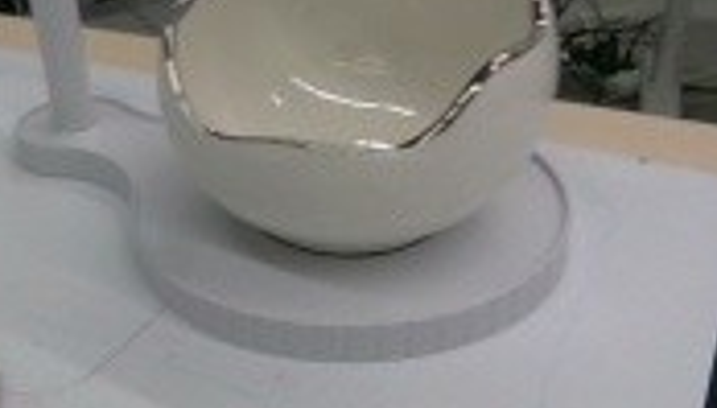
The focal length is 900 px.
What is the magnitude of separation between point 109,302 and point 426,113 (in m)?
0.142

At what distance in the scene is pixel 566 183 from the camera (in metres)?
0.401

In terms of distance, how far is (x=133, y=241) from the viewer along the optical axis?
343 millimetres

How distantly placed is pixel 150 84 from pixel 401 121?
0.566 feet

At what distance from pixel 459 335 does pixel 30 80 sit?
31.2cm

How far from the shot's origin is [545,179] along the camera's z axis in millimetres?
377

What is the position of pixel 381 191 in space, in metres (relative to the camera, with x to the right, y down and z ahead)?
(0.006, -0.003, 0.282)

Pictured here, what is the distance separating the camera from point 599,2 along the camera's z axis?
8.208 ft

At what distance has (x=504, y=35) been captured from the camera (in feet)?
1.071

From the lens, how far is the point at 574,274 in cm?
34.5

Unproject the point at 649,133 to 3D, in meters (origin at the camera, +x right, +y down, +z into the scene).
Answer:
(0.138, -0.033, 0.481)

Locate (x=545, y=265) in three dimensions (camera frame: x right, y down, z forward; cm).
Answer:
(6.3, 2.2, 32.8)

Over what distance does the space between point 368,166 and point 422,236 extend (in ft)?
0.149

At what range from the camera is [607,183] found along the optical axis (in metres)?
0.402

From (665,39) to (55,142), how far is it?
1684 mm

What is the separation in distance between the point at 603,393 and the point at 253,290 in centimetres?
11.5

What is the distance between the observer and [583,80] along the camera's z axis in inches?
83.60

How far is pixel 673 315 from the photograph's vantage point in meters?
0.324
